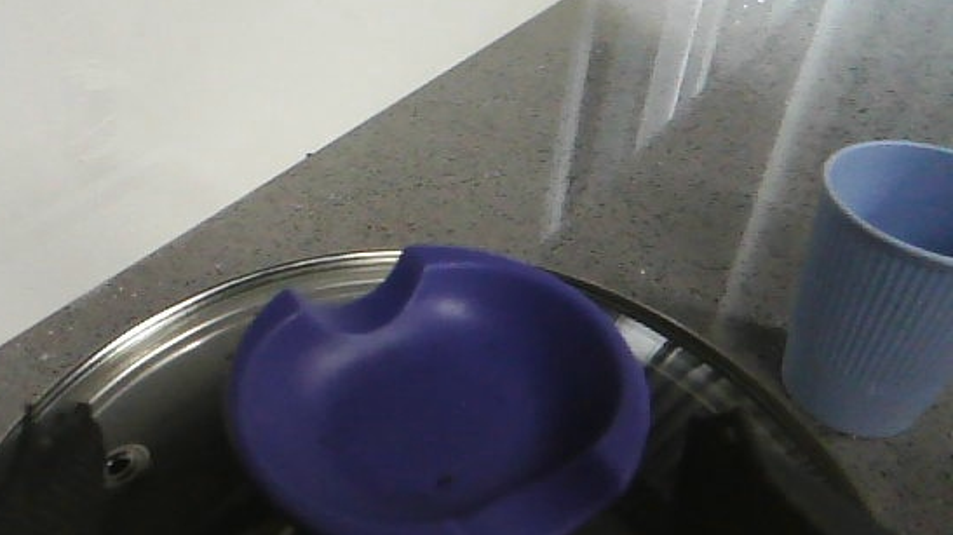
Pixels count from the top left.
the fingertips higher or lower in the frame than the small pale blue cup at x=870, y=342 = lower
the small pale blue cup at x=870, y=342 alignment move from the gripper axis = right 18.7 centimeters and down 8.9 centimeters
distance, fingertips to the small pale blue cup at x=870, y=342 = 28.8 centimeters
